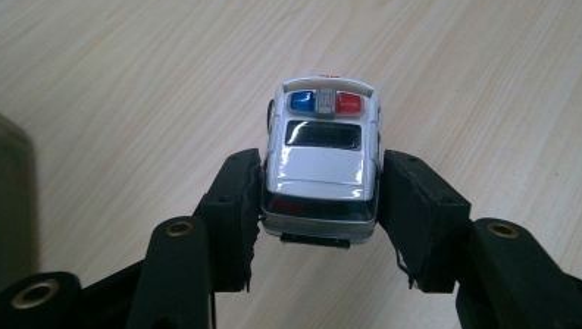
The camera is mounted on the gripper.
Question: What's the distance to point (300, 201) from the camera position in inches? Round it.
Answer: 4 inches

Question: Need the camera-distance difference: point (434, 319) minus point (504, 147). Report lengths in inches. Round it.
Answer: -1 inch

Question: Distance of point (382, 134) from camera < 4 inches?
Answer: No

